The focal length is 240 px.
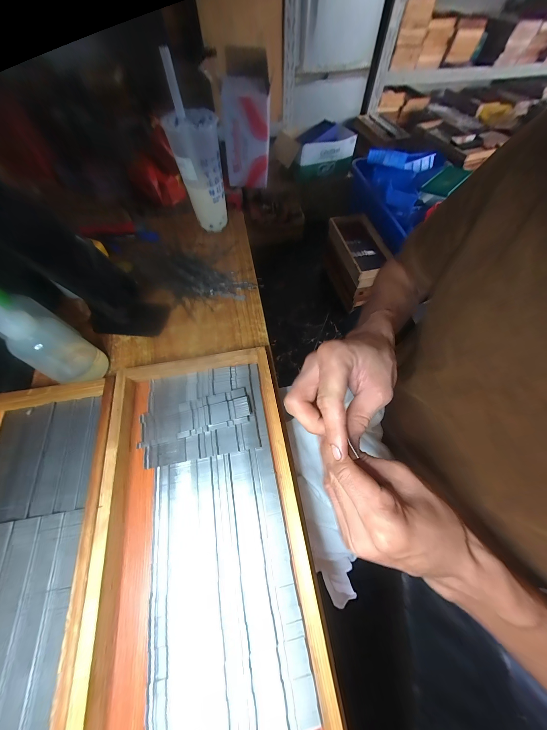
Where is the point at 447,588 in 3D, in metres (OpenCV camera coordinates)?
(0.135, 0.173, 0.183)

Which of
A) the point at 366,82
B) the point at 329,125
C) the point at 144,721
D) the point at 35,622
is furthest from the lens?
the point at 366,82

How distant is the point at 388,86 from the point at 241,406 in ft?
8.813

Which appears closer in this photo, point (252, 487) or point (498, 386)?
point (498, 386)

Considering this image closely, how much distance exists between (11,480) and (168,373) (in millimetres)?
211

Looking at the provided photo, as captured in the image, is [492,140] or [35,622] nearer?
[35,622]

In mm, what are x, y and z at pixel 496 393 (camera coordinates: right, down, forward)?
(198, 25, 209)

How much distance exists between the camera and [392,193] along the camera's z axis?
46.11 inches

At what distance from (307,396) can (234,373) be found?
155mm

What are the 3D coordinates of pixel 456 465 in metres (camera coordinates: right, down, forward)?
(0.202, 0.111, 0.260)

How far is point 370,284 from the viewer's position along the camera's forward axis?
1130mm

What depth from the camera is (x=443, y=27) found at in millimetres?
1575

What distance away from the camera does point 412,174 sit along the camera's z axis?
1.286 meters

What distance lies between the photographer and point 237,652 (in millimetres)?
208

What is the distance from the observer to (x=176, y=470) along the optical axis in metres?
0.279

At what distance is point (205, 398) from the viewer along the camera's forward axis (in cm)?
31.3

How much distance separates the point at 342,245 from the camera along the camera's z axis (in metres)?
1.231

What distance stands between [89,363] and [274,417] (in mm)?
262

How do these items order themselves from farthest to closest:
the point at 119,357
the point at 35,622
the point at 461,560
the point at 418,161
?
1. the point at 418,161
2. the point at 119,357
3. the point at 35,622
4. the point at 461,560

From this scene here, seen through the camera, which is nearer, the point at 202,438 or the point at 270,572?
the point at 270,572

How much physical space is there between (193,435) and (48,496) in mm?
168

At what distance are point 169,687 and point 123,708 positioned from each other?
38 millimetres

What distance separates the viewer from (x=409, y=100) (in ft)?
5.814
